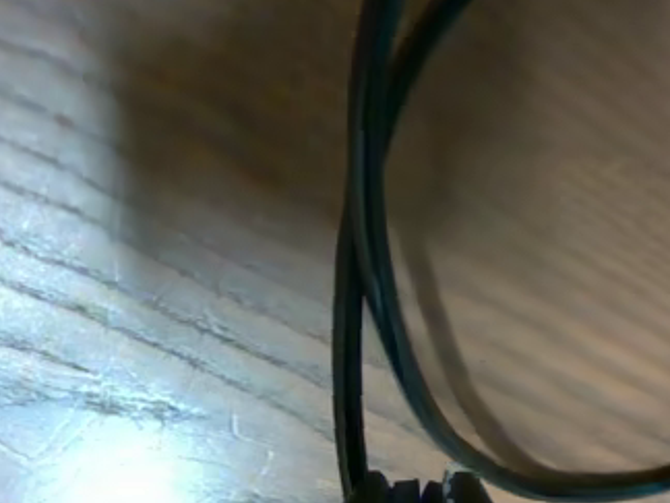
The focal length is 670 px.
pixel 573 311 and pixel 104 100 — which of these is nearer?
pixel 104 100

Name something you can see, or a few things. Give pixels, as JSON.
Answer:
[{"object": "black cord", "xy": [369, 253]}]

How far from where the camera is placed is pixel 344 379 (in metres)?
0.136

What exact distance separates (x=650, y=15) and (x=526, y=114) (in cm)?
3.1

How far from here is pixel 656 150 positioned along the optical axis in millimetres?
133

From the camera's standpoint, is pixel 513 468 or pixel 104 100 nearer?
pixel 104 100

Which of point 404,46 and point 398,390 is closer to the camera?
point 404,46

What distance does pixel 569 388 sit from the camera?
0.481 ft

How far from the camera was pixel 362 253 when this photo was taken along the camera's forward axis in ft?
0.417

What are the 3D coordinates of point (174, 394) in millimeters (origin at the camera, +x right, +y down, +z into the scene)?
(-30, 27, 130)

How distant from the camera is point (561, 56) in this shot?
0.123 meters

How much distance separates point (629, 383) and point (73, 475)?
0.393ft

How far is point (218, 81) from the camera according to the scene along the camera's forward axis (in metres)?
0.115

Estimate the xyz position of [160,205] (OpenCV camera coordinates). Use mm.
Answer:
(-29, -8, 119)

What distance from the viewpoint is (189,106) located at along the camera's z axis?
0.115 meters

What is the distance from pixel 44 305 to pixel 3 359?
0.012 metres

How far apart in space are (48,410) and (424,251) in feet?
0.245

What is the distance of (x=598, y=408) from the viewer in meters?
0.150
